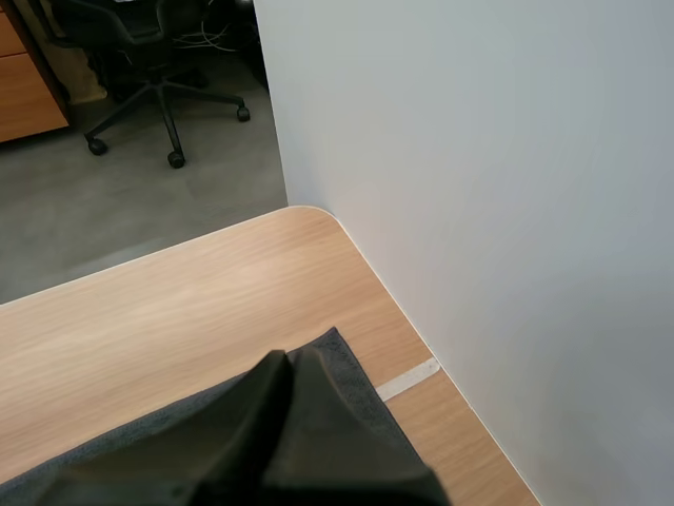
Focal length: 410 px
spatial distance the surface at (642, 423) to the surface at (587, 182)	9.9 cm
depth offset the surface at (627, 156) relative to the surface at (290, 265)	-25.4 cm
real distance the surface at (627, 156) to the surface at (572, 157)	1.9 cm
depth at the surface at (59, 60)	173.3 cm
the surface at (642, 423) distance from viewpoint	16.0 cm
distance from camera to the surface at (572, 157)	14.3 cm
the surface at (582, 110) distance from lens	13.3 cm
